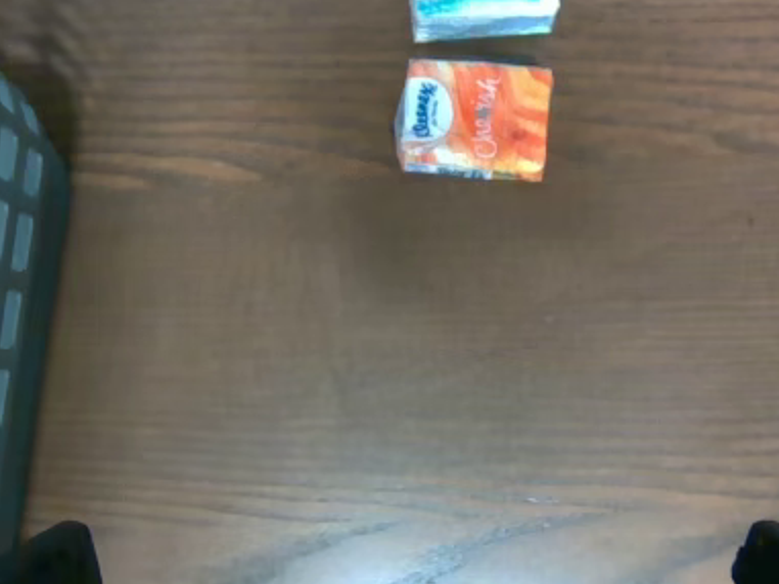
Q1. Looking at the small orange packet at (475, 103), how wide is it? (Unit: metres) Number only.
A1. 0.073

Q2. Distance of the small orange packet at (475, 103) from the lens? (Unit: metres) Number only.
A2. 0.328

